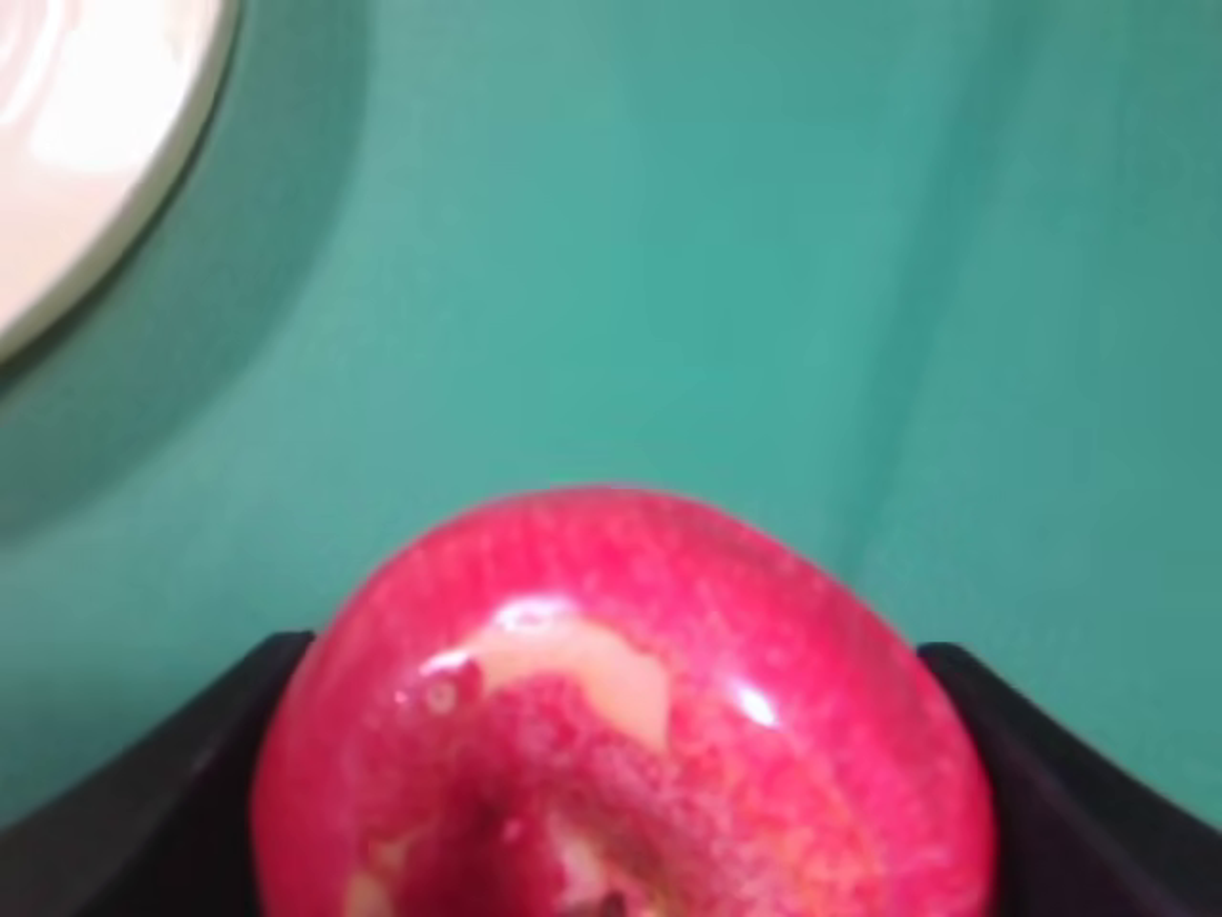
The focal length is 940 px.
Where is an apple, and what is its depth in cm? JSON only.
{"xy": [623, 719], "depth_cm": 7.9}
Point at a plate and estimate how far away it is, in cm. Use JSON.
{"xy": [79, 144], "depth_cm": 16.3}
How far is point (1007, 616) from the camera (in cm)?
15.4
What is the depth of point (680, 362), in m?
0.162
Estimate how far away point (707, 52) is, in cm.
17.0
